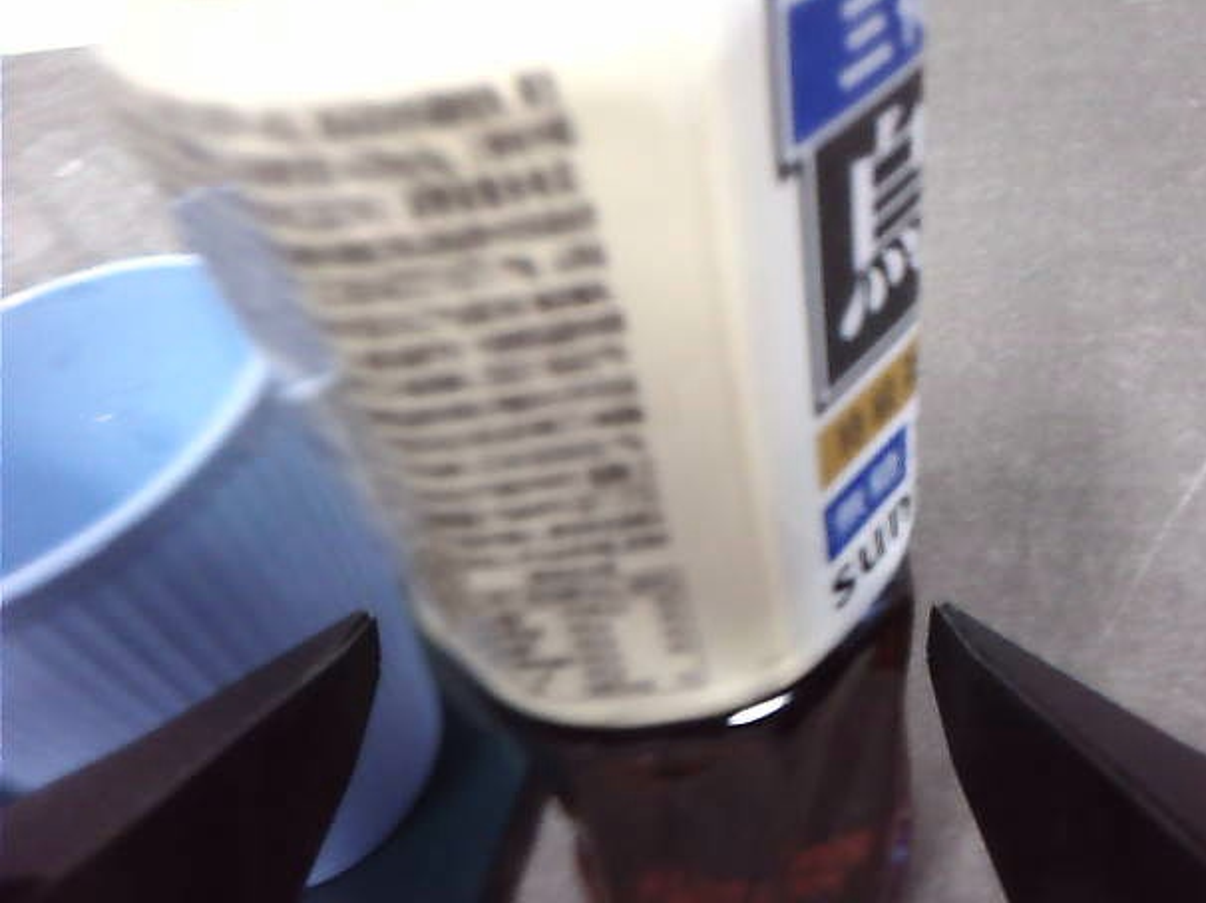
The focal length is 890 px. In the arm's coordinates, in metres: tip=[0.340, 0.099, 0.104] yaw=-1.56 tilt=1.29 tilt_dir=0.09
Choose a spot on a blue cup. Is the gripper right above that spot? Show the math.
Blue cup: pixel (192, 530)
Spot straight below the gripper: (756, 900)
Offset right in the picture ≈ -0.059 m
Offset up in the picture ≈ 0.008 m
Picture right, in the arm's axes = (cos(yaw), sin(yaw)) = (cos(-1.56), sin(-1.56)) = (0.011, -1.000)
Picture up, in the arm's axes = (-sin(yaw), cos(yaw)) = (1.000, 0.011)
Move = offset right × picture right + offset up × picture up = -0.059 × (0.011, -1.000) + 0.008 × (1.000, 0.011) = (0.007, 0.059) m
Target = tip + move = (0.340, 0.099) + (0.007, 0.059) = (0.347, 0.158) m
Length of the move = √(0.007² + 0.059²) = 0.059 m
Lined up (within 0.02 m)? 0.059 ≥ 0.02, so no
